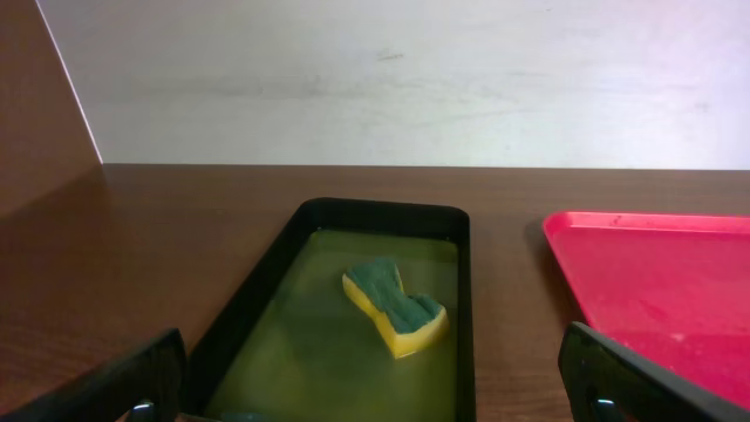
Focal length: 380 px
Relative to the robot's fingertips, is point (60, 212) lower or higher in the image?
Higher

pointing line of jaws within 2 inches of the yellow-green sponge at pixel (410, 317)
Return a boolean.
False

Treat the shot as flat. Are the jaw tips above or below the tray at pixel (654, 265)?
Below

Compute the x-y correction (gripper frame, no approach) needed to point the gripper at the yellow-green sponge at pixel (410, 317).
Right by 1.1 inches and down by 5.3 inches

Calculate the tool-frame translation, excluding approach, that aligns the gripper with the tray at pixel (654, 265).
Right by 11.1 inches and down by 5.7 inches

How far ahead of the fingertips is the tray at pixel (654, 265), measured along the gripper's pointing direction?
Approx. 9.8 inches

